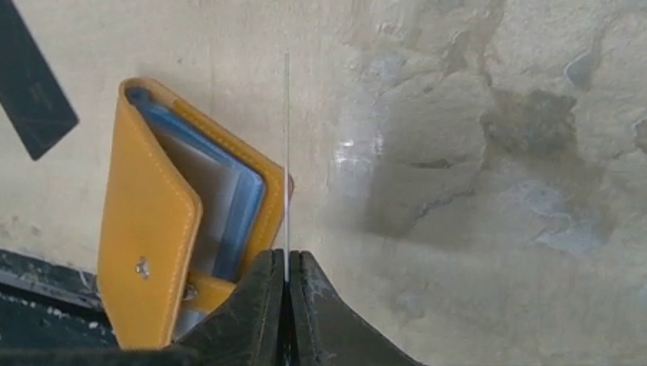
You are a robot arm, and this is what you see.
The camera sees the thin credit card at pixel <285, 152> at a depth of 216 millimeters.
The camera sees the spot at pixel <80, 240> at a depth of 313 millimeters.
Looking through the camera, the spot at pixel <221, 26> is about 211 millimeters away.
From where the picture was taken, the spot at pixel <415, 230> is about 200 millimeters away.
Seen from the camera, the spot at pixel <584, 113> lies at a depth of 159 millimeters.
